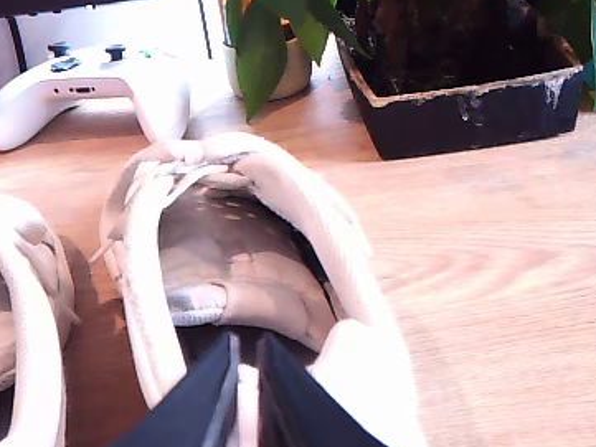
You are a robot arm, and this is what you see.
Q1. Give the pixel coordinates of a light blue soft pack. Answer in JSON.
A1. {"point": null}

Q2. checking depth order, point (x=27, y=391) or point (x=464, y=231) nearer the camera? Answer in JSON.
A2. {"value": "point (x=27, y=391)"}

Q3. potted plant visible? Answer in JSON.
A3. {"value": true}

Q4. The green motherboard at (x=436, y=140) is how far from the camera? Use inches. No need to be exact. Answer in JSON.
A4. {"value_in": null}

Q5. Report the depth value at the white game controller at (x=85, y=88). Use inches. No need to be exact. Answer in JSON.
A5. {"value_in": 20}

